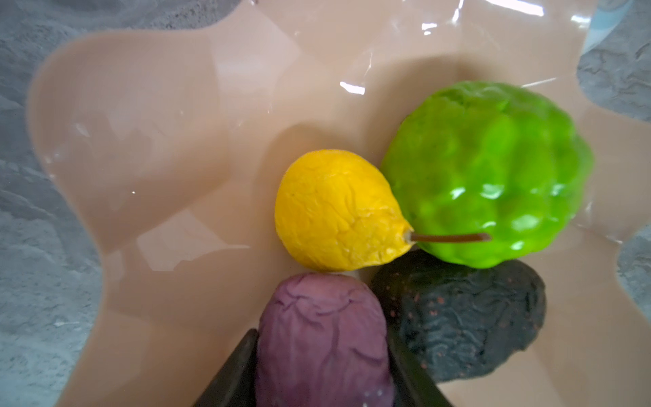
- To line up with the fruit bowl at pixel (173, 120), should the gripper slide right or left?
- Left
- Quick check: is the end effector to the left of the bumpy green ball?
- Yes
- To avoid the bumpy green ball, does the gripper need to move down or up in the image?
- Down
